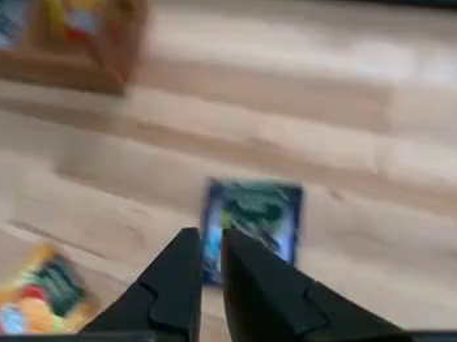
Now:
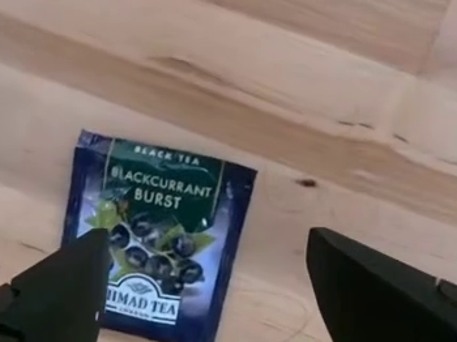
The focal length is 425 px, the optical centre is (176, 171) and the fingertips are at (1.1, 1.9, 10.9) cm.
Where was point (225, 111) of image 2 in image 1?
[283, 161]
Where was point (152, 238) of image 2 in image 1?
[251, 229]
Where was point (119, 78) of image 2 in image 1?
[228, 151]
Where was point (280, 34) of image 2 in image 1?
[308, 124]
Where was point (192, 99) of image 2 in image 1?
[266, 157]
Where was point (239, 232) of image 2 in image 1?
[298, 223]
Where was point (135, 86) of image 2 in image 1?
[236, 154]
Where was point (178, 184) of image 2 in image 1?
[262, 200]
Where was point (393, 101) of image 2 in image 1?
[374, 150]
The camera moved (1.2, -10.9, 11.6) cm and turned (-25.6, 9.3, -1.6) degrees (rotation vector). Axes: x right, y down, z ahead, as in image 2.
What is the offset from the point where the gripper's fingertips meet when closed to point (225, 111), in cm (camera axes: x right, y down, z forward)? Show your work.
Match in image 1: (283, 161)
Lens distortion: small
Corrected for the turn = (283, 161) rotated by (25.6, -9.3, 1.6) degrees = (222, -40)
Shift in y = -40 - 111 = -151 px
Pixels from centre = -40 - 171 = -211 px
Depth = (focal length · move down - pixels from centre · move ahead) / shift = (425 · (-10.9) - (-211) · 11.6) / (-151) = (-4632.5 - (-2447.6)) / (-151) = -2184.9 / (-151) = 14.5 cm
Right of the camera = (x - centre x) · depth / focal length = (225 - 176) · 14.5 / 425 = 1.7 cm
Down from the camera = (y - centre y) · depth / focal length = (111 - 171) · 14.5 / 425 = -2.0 cm
Offset = (right, down, depth) - fingertips = (1.7, -2.0, 14.5) - (1.1, 1.9, 10.9) = (0.6, -3.9, 3.6) cm
If I closed now, would that point be between the fingertips? no
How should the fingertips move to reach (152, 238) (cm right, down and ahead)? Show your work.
Match in image 1: (251, 229)
Lens distortion: small
Corrected for the turn = (251, 229) rotated by (25.6, -9.3, 1.6) degrees = (183, 36)
Shift in y = 36 - 238 = -202 px
Pixels from centre = 36 - 171 = -135 px
Depth = (focal length · move down - pixels from centre · move ahead) / shift = (425 · (-10.9) - (-135) · 11.6) / (-202) = (-4632.5 - (-1566)) / (-202) = -3066.5 / (-202) = 15.2 cm
Right of the camera = (x - centre x) · depth / focal length = (152 - 176) · 15.2 / 425 = -0.9 cm
Down from the camera = (y - centre y) · depth / focal length = (238 - 171) · 15.2 / 425 = 2.4 cm
Offset = (right, down, depth) - fingertips = (-0.9, 2.4, 15.2) - (1.1, 1.9, 10.9) = (-2.0, 0.5, 4.3) cm
If I closed now, would that point be between the fingertips? no
